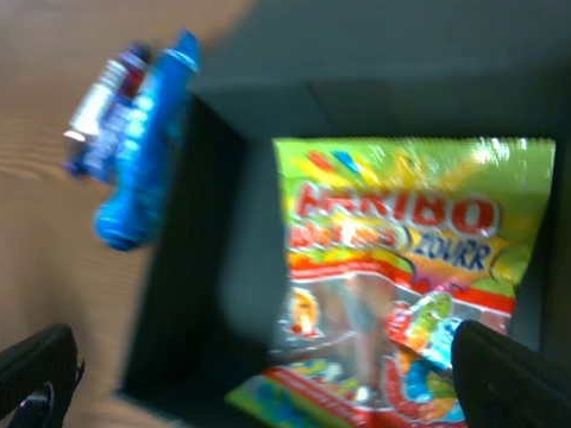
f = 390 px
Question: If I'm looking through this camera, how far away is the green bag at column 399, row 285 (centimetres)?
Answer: ~21.3 cm

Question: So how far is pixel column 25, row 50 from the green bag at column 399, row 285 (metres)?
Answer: ~0.547 m

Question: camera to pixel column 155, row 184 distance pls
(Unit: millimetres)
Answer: ~294 mm

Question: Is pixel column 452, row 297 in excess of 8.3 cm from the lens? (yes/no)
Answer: yes

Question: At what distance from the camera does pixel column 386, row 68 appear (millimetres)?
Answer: ~182 mm

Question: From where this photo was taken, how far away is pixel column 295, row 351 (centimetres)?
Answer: ~22.3 cm

